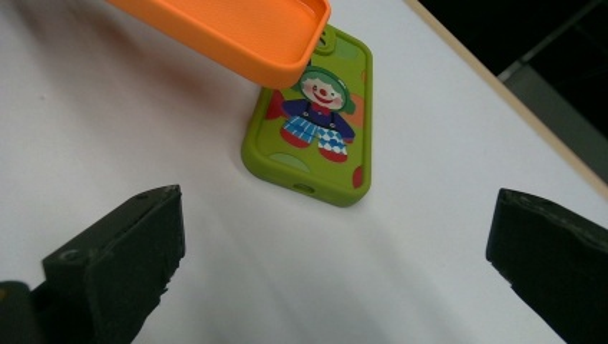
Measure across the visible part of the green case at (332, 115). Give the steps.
True span ≈ 7.3 cm
Endpoints: (263, 90), (371, 129)
Span in pixels = √((371 - 263)² + (129 - 90)²) = 115 px
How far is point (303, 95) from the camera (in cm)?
19.5
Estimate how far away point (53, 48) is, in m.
0.154
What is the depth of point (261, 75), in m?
0.112
